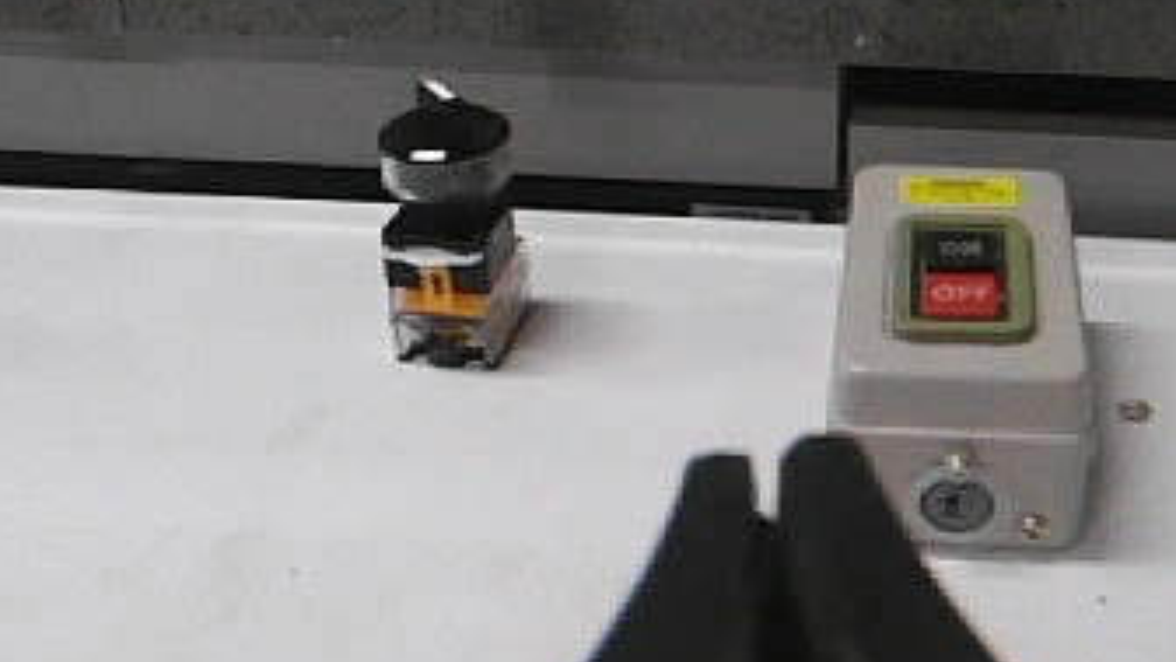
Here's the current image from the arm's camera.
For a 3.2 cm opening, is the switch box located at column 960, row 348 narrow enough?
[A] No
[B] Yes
A
